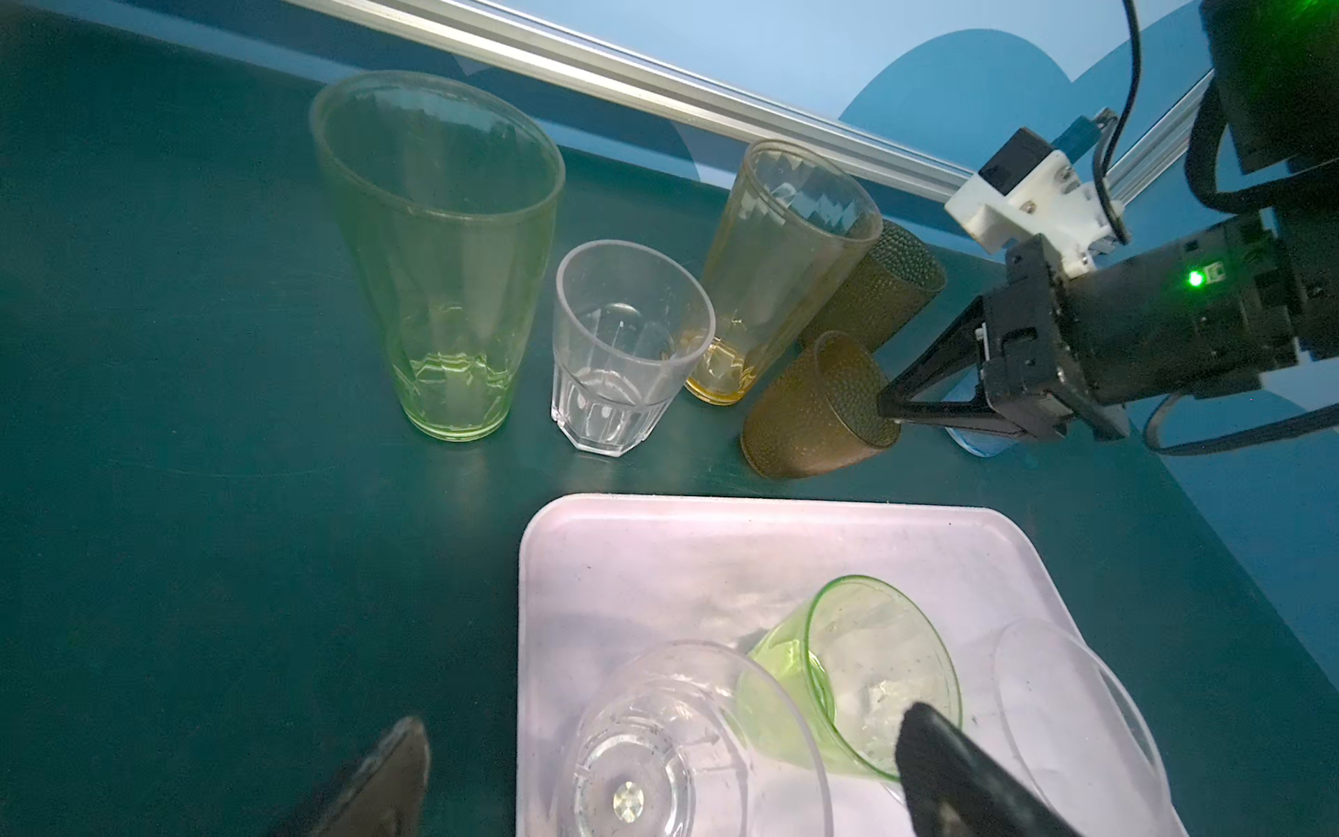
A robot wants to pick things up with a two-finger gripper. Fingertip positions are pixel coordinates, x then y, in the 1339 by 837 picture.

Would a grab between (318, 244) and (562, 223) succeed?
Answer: Yes

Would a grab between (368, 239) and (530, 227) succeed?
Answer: No

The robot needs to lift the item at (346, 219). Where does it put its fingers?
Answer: [[311, 198], [566, 234]]

